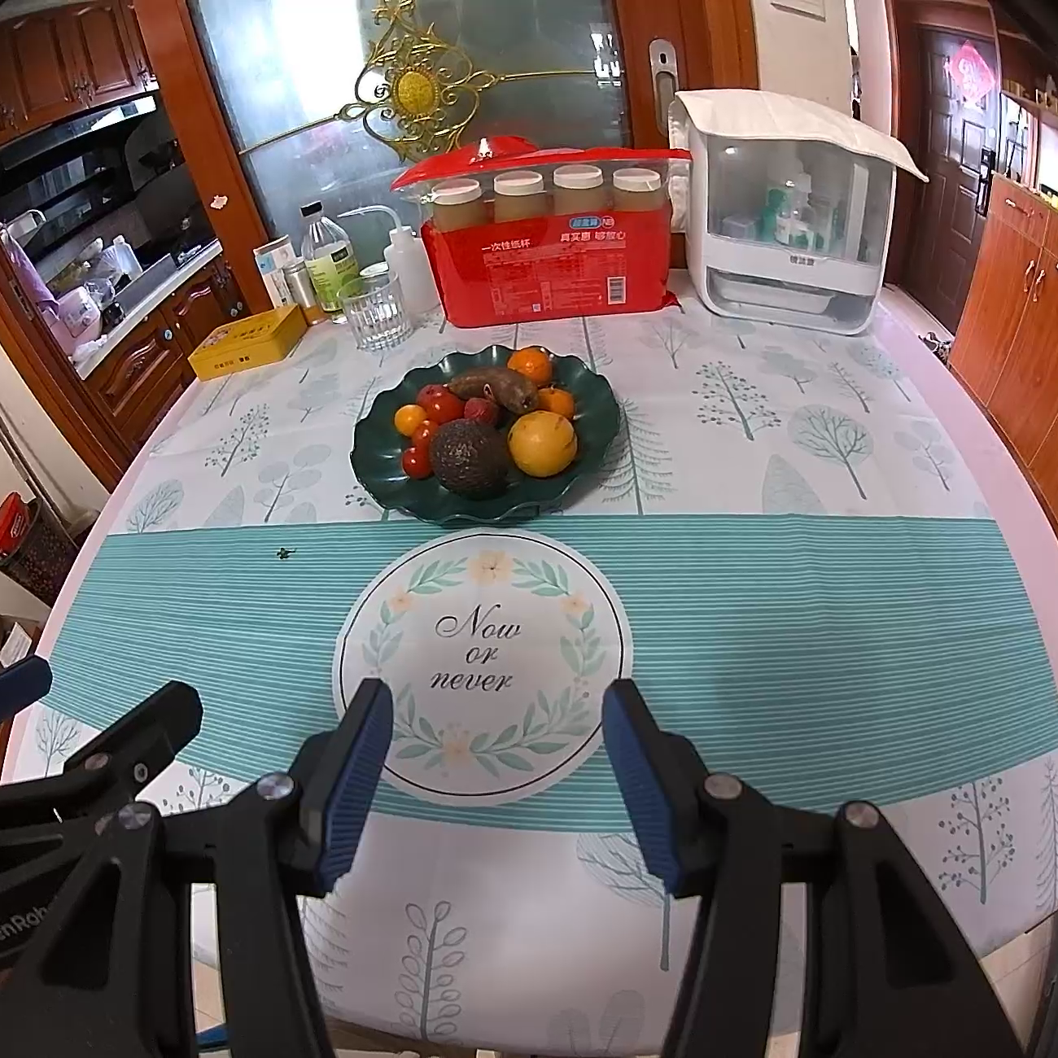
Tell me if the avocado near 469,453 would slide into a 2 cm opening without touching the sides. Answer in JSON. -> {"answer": false}
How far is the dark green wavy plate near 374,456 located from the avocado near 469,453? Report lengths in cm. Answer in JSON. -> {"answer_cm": 11.9}
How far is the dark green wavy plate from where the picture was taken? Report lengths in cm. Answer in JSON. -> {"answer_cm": 43.7}
